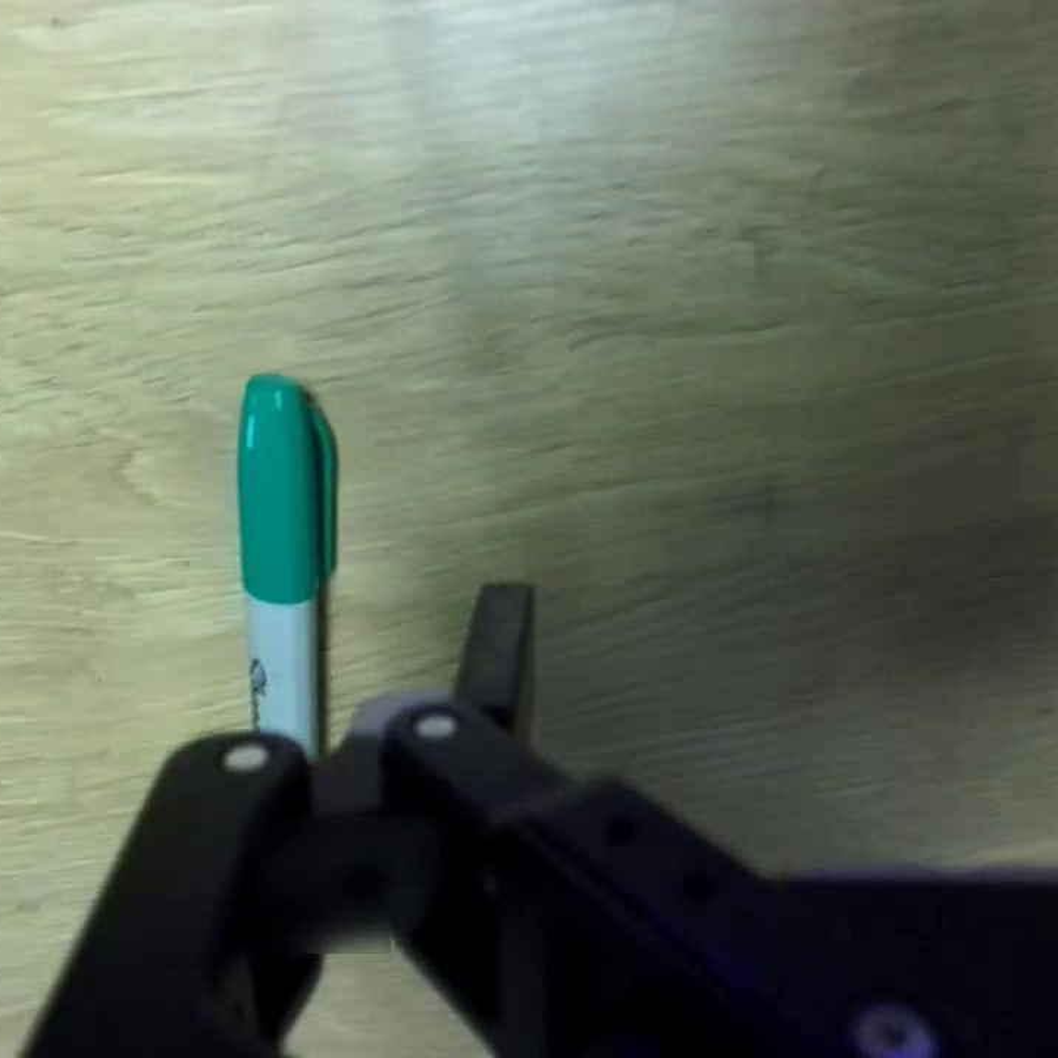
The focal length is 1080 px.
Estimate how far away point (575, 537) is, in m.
0.274
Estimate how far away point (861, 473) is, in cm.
27.1
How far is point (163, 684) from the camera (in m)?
0.282
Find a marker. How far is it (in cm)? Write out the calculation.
Location: (285, 443)
Edges: (241, 566), (332, 566)
Apparent size = 332 − 241 = 91 px
Actual size ≈ 2.1 cm
Depth = focal length × actual size / apparent size = 1080 × 2.1 / 91 = 24.9 cm
